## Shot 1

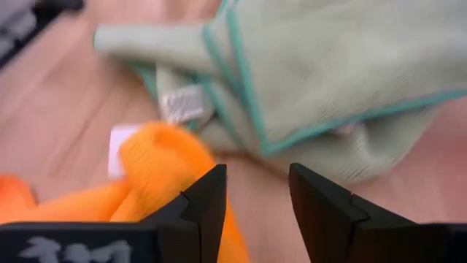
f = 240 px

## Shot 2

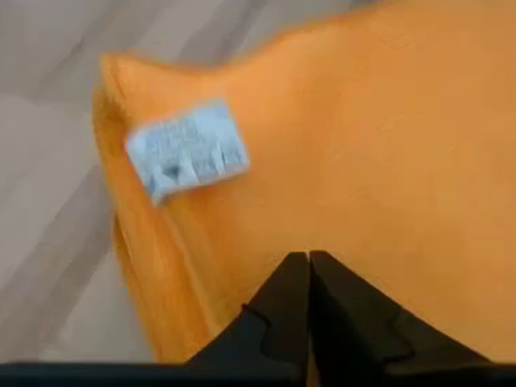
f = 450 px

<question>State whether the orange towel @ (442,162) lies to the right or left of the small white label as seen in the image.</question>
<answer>Right.</answer>
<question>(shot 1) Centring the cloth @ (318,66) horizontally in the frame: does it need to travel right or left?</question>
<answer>Left.</answer>
